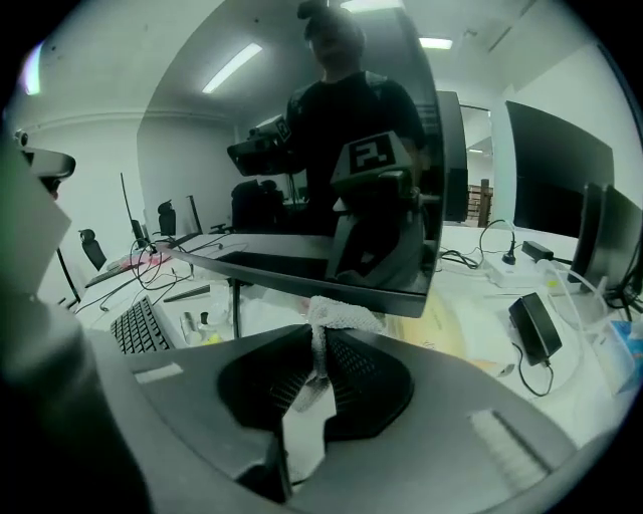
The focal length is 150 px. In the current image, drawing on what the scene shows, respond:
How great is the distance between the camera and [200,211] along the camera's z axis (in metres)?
2.68

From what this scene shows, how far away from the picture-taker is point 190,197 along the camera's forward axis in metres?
2.43

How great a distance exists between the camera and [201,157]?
2381mm

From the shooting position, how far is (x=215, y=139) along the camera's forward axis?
2.52 meters

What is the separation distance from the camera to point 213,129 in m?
2.39

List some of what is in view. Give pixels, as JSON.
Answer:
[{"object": "small white cloth", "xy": [341, 314]}]

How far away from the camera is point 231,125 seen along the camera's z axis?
270.8 centimetres

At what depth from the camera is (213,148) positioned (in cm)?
255.5
